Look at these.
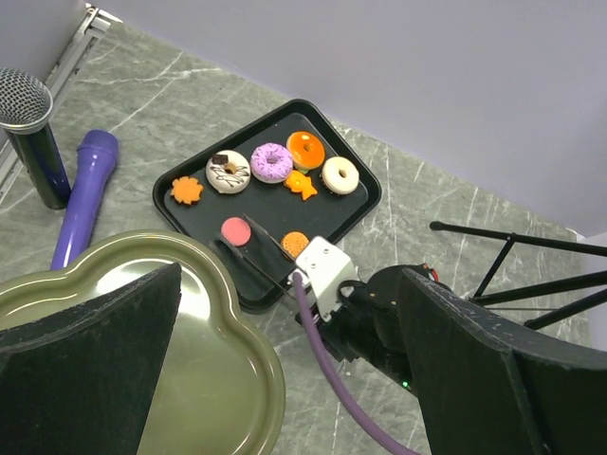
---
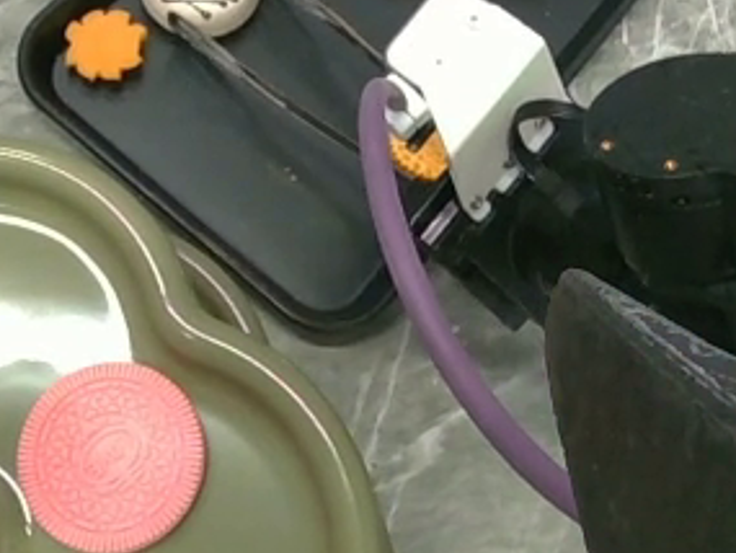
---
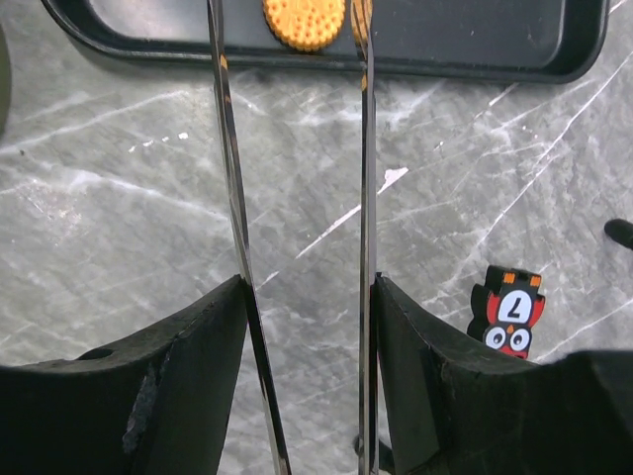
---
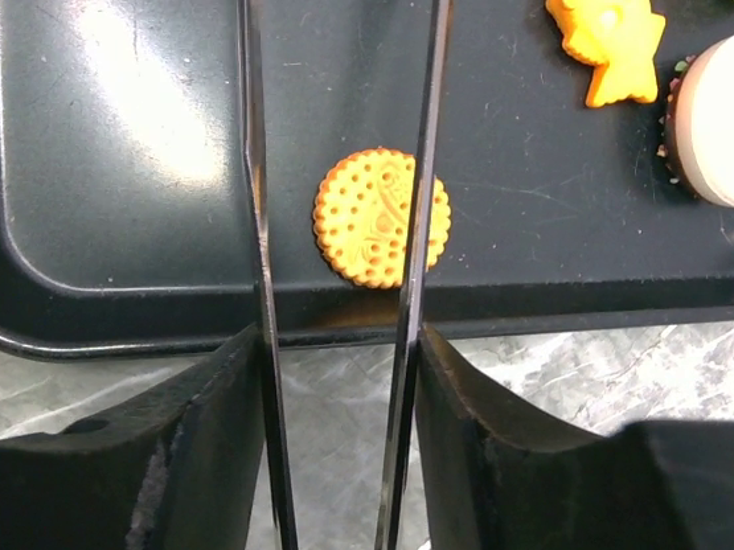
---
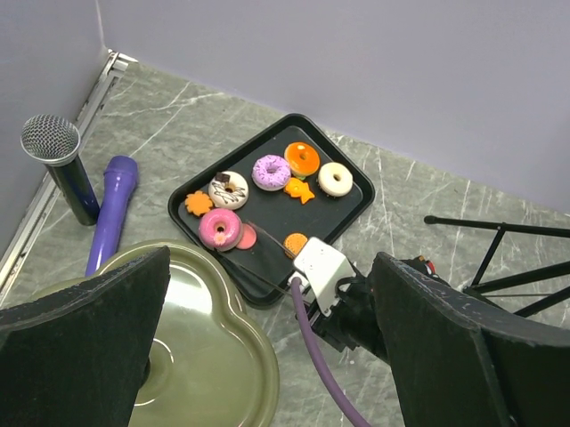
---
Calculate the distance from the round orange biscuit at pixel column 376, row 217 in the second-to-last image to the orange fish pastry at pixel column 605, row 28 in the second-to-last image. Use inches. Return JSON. {"value_in": 4.5}
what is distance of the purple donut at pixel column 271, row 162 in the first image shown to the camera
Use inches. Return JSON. {"value_in": 23.7}
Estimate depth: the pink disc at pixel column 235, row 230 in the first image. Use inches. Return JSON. {"value_in": 22.0}
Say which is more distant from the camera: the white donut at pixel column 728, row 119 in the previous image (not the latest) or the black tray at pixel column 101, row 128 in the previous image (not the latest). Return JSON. {"value": "white donut"}
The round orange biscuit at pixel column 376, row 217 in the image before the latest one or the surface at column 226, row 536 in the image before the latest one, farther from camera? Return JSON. {"value": "round orange biscuit at pixel column 376, row 217 in the image before the latest one"}
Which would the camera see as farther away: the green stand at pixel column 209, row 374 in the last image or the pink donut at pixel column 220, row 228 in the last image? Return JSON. {"value": "pink donut"}
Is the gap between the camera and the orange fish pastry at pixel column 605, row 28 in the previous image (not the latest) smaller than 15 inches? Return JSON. {"value": true}
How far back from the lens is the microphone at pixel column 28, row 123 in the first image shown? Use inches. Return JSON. {"value_in": 12.1}
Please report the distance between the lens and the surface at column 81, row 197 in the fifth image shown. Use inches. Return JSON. {"value_in": 17.8}
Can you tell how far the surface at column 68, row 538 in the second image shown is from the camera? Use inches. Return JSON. {"value_in": 9.3}
